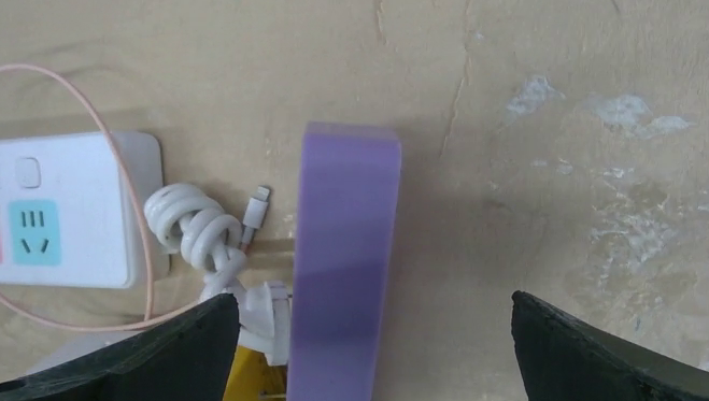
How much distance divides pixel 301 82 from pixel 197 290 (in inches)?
4.89

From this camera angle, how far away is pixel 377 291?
14.9 cm

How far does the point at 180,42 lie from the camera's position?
250 millimetres

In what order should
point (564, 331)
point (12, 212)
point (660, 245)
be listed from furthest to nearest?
point (12, 212), point (660, 245), point (564, 331)

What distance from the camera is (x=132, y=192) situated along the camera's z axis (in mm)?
231

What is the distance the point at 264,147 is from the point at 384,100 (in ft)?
0.215

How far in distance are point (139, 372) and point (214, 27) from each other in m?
0.198

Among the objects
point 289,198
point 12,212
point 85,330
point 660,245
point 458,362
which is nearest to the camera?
point 660,245

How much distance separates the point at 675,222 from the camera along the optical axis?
0.178m

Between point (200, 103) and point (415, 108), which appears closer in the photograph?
point (415, 108)

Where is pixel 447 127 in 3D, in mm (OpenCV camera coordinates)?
(41, -32, 207)

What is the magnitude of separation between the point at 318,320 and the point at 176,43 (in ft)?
0.575

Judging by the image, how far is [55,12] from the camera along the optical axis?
27.6 centimetres

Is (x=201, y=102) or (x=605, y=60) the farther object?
(x=201, y=102)

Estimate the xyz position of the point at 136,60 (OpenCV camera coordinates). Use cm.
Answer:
(-11.7, -7.5, 25.9)

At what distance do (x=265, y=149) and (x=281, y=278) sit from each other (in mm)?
65

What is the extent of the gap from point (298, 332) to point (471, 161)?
10.6 centimetres

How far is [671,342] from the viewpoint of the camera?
0.591ft

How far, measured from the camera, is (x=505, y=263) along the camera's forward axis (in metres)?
0.201

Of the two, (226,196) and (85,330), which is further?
(85,330)

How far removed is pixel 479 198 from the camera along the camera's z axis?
20.4 centimetres

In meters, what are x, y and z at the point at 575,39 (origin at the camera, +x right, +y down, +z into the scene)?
(0.090, -0.066, 0.188)

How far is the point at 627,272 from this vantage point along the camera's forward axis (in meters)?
0.185
